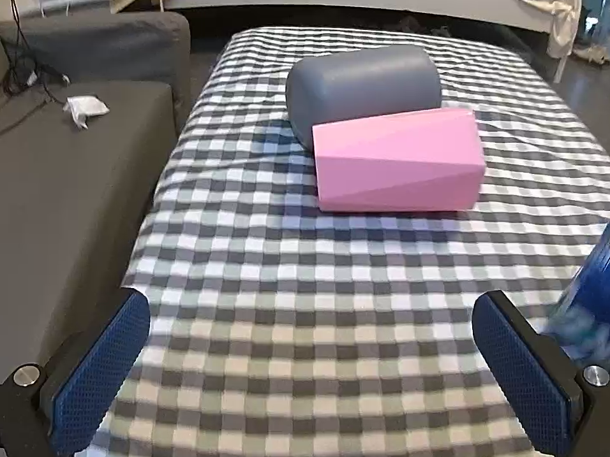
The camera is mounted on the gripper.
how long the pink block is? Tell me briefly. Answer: 96 millimeters end to end.
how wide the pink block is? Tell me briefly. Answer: Something like 57 millimeters.
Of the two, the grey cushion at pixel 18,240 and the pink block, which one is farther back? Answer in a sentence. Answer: The farther one is the grey cushion.
